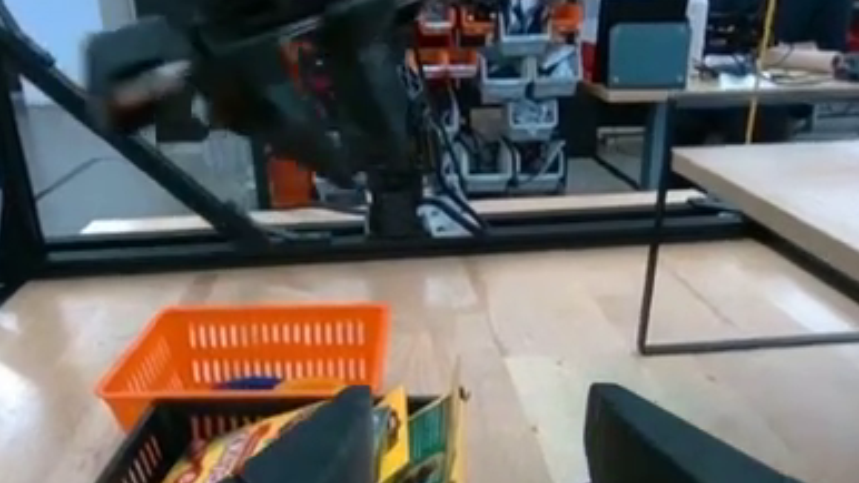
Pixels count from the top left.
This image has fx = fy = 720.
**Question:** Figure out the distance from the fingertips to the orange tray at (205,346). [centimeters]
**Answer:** Roughly 40.1 centimeters

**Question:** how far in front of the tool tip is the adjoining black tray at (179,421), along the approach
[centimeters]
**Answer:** Roughly 23.2 centimeters

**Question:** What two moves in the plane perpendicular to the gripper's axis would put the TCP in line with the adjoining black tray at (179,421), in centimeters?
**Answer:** Left by 13.2 centimeters, then down by 14.0 centimeters

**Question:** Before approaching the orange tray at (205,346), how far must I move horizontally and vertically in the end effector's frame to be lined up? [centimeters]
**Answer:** Left by 14.8 centimeters, then down by 14.8 centimeters

